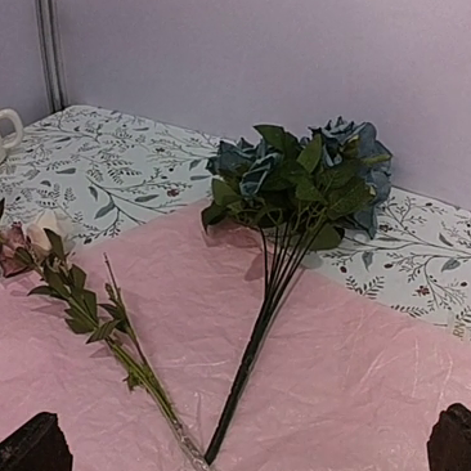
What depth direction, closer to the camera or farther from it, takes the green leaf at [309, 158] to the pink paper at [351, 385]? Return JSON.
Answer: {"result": "closer"}
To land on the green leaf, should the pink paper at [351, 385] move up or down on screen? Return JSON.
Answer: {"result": "up"}
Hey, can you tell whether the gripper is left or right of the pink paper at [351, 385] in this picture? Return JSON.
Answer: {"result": "left"}
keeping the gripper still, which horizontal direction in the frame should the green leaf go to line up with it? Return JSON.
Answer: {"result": "left"}
